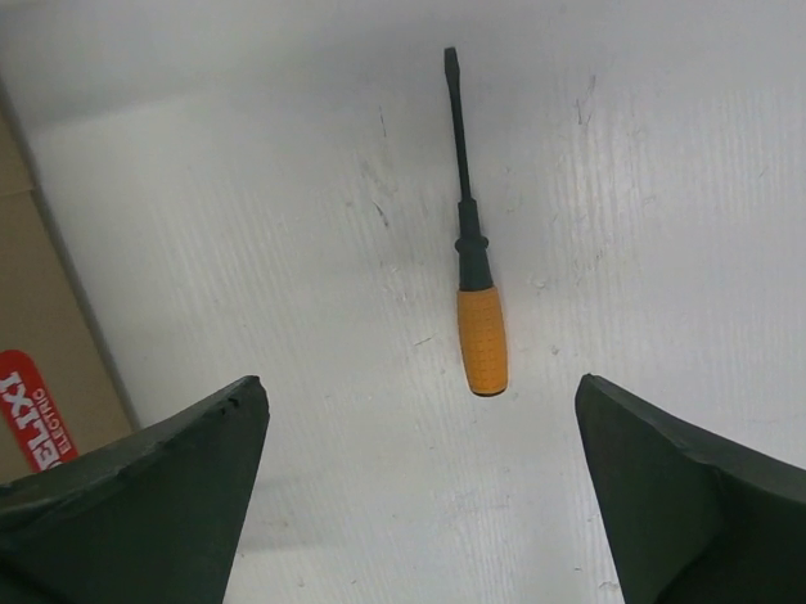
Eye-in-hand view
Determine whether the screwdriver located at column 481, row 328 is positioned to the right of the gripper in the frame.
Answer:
yep
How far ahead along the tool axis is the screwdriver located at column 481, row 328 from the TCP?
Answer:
Approximately 77 millimeters.
